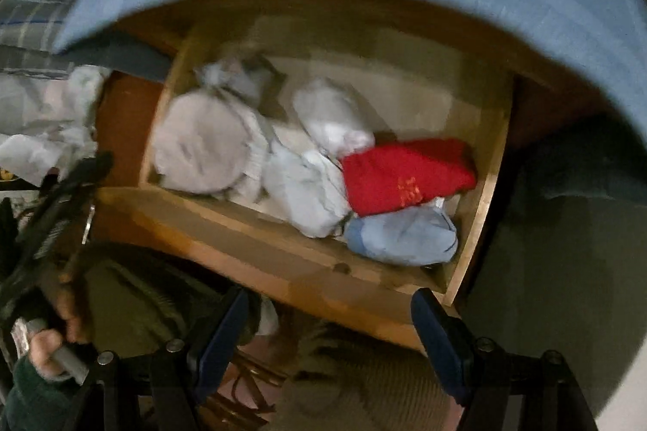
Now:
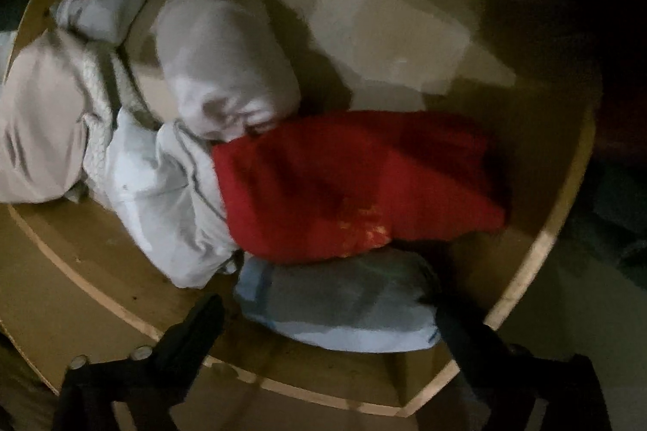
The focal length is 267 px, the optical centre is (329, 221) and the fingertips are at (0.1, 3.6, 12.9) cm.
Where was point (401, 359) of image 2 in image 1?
[440, 268]
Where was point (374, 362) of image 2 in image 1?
[424, 272]
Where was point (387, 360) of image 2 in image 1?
[430, 272]
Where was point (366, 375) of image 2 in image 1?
[422, 279]
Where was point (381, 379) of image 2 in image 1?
[430, 282]
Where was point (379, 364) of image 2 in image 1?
[426, 274]
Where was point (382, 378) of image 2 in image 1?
[430, 281]
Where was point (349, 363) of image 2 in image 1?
[411, 271]
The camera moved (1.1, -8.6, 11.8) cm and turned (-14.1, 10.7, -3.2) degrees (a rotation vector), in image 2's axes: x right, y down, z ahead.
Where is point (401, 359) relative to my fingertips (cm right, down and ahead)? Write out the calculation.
In image 1: (440, 268)
Lens distortion: too large to triangulate
Estimated depth ≈ 14.5 cm
Right of the camera ≈ 4.5 cm
Down from the camera ≈ 8.6 cm
Offset = (right, down, depth) - fingertips = (4.5, 8.6, 14.5) - (0.1, 3.6, 12.9) = (4.4, 5.0, 1.6) cm
Is that point where the fingertips would close? no
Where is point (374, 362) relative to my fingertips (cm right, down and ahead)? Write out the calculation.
In image 1: (424, 272)
Lens distortion: too large to triangulate
Estimated depth ≈ 14.5 cm
Right of the camera ≈ 2.8 cm
Down from the camera ≈ 8.6 cm
Offset = (right, down, depth) - fingertips = (2.8, 8.6, 14.5) - (0.1, 3.6, 12.9) = (2.7, 5.0, 1.6) cm
Is that point where the fingertips would close? no
